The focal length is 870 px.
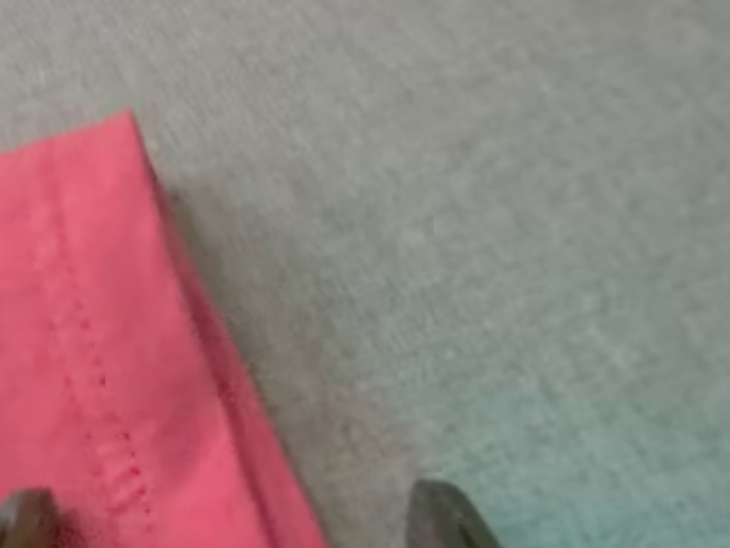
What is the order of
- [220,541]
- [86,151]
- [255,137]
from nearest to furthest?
[220,541] → [86,151] → [255,137]

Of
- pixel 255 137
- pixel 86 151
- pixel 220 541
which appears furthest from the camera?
pixel 255 137

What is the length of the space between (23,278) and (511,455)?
0.07m

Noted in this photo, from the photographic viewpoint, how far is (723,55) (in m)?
0.14

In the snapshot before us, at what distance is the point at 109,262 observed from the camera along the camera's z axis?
11.1 centimetres

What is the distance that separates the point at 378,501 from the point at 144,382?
1.25 inches

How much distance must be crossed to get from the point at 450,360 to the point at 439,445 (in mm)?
12

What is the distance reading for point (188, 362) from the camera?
10.4 cm

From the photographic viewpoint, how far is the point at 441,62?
0.15 meters

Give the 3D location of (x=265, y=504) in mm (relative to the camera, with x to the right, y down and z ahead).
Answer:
(-11, 27, 98)

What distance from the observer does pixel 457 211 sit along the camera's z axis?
13.0 cm

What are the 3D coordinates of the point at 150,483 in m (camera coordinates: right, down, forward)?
(-0.025, 0.024, 0.097)

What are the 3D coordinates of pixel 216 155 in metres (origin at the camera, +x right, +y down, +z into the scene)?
(-0.024, -0.019, 0.144)

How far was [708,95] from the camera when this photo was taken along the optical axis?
5.46 inches

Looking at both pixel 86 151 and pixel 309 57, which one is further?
pixel 309 57

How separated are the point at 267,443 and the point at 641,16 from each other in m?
0.09

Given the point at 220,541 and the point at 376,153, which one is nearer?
the point at 220,541

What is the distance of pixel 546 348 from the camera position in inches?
4.49

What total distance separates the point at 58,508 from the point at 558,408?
62mm

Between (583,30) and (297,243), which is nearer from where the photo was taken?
(297,243)

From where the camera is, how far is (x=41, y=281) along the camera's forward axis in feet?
0.36

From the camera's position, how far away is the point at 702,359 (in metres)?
0.11

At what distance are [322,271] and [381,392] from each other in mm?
22
